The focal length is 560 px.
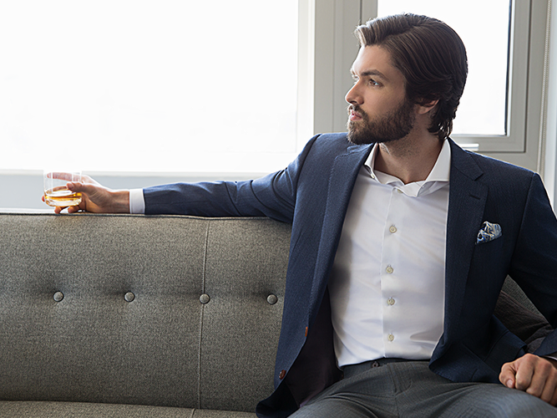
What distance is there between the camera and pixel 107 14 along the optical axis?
8.38 feet

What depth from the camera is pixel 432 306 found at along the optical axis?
1236 millimetres

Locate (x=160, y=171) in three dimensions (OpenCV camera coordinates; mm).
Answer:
(-515, -162, 2402)

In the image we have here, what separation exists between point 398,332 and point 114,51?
1975 mm

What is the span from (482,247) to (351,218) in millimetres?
284

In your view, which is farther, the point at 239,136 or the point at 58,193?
the point at 239,136

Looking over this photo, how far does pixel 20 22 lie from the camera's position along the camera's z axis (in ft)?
8.44

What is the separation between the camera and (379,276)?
125 cm

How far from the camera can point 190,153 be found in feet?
8.65

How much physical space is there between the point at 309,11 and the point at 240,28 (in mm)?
341

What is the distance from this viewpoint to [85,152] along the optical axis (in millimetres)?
2638

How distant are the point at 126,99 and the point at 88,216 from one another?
1341 millimetres

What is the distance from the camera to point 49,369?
1299 millimetres

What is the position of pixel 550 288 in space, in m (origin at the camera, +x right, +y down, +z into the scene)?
(0.58, 0.17, 1.22)

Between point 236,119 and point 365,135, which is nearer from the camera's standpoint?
point 365,135

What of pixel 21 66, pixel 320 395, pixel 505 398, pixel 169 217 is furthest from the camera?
pixel 21 66

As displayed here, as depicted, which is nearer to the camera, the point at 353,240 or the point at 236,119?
the point at 353,240

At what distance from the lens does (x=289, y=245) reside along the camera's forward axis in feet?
4.54

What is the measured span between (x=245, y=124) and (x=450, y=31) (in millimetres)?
1394

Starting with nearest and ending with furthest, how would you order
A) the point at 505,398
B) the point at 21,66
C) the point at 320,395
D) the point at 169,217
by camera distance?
the point at 505,398 < the point at 320,395 < the point at 169,217 < the point at 21,66

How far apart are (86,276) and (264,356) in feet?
1.56

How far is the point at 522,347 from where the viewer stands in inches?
47.5

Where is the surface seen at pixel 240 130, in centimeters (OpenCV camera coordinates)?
(-18, -37, 263)
